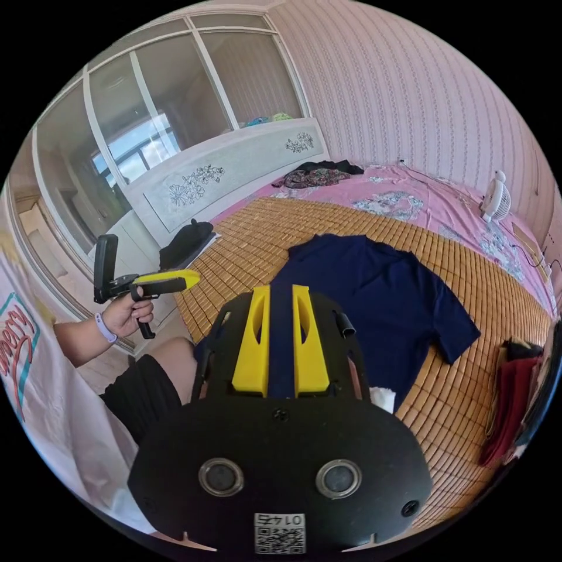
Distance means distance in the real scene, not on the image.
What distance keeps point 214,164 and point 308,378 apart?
1.346m

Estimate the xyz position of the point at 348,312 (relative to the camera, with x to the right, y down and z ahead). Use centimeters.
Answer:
(16.1, 6.0, 37.6)

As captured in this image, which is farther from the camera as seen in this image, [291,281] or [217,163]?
[217,163]

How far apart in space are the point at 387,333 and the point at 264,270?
41.9 centimetres

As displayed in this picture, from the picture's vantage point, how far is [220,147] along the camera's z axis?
887mm

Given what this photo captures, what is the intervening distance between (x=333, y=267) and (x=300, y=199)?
2.090ft

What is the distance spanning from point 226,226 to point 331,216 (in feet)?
2.004

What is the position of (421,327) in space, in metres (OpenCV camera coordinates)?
(0.319, 0.090, 0.288)

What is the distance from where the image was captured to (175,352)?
0.400m

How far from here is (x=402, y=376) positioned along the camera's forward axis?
246 millimetres

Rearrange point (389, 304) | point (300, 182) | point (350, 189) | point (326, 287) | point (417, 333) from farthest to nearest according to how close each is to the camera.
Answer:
point (300, 182) → point (350, 189) → point (326, 287) → point (389, 304) → point (417, 333)

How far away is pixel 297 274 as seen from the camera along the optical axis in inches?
19.42

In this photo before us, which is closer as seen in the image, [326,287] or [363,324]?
[363,324]

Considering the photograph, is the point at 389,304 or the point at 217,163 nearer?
the point at 389,304

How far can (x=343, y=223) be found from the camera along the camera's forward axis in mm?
620

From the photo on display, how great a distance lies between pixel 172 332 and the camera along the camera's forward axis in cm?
125.3

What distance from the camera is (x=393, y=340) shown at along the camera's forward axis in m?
0.300

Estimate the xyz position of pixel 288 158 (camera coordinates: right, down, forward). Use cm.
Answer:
(6.7, -117.8, 123.4)

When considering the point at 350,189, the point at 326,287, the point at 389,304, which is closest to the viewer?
the point at 389,304

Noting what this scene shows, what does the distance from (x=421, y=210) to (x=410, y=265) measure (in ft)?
1.481

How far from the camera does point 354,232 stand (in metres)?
0.569

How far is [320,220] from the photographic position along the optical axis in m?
0.677

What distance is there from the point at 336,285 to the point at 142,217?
118.3 centimetres
